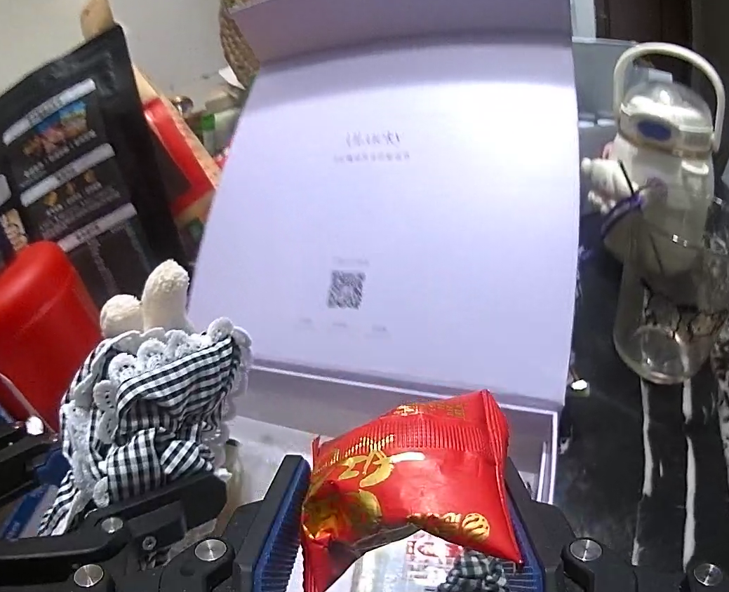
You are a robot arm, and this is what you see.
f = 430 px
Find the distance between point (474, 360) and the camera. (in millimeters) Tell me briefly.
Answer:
It's roughly 189 mm from the lens.
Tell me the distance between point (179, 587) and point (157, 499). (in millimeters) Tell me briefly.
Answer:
About 66 mm.
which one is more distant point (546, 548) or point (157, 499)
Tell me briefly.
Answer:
Point (157, 499) is more distant.
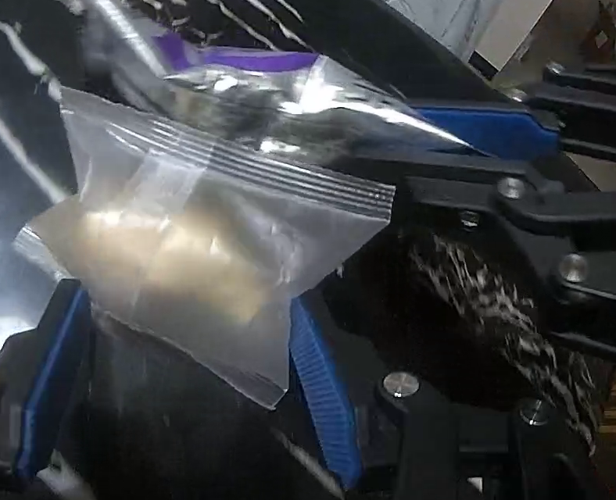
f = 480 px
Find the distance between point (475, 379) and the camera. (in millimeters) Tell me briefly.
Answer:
It's roughly 168 mm from the lens.
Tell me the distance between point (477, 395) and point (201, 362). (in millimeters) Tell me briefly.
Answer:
About 103 mm.
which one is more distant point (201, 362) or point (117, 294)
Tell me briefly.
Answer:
Point (201, 362) is more distant.
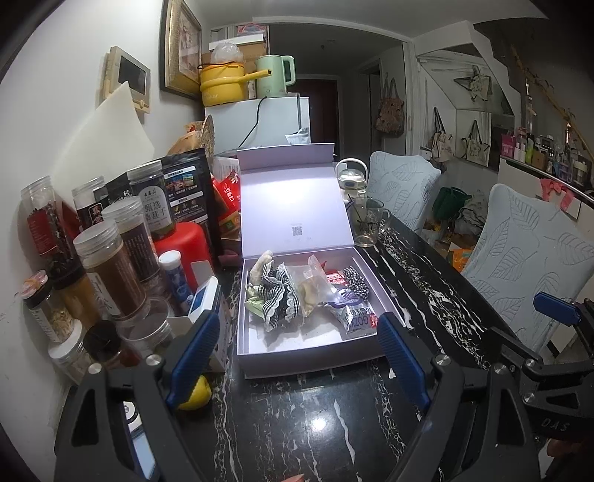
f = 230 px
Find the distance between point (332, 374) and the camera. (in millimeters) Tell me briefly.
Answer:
It's roughly 274 mm from the lens.
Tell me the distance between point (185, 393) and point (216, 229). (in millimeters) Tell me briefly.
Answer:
About 433 mm.
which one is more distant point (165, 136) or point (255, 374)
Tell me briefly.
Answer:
Point (165, 136) is more distant.
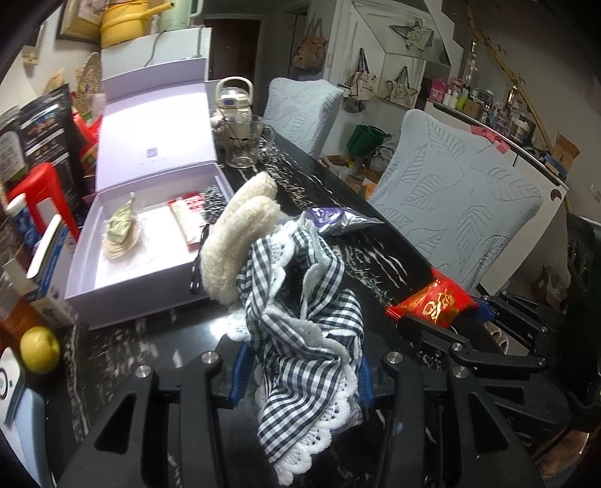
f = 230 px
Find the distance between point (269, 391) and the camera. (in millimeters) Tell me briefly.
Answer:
It's roughly 83 mm from the lens.
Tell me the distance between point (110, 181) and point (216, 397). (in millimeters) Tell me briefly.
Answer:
About 394 mm.
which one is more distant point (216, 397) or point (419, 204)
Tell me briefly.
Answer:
Point (419, 204) is more distant.
